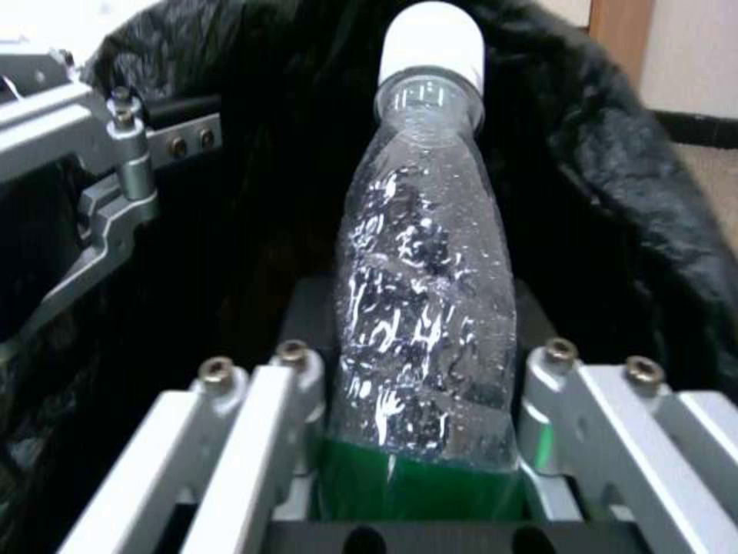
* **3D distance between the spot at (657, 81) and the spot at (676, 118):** 2.8 inches
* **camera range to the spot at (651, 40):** 30.4 inches
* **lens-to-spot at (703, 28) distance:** 28.2 inches
